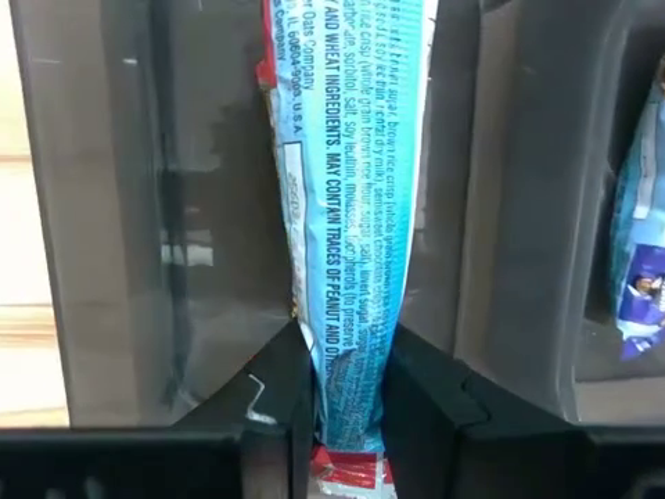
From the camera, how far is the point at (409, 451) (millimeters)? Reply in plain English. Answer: It's 75 mm away.
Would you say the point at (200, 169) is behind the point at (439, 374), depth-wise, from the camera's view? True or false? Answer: true
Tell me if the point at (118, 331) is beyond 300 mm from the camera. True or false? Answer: false
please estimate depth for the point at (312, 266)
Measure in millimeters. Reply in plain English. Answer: 83 mm or so.
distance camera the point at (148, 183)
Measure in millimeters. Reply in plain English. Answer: Roughly 166 mm.
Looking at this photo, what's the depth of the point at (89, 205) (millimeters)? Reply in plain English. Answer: The point at (89, 205) sits about 163 mm away.
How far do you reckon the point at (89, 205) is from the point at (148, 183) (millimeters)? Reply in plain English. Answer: Just about 24 mm.
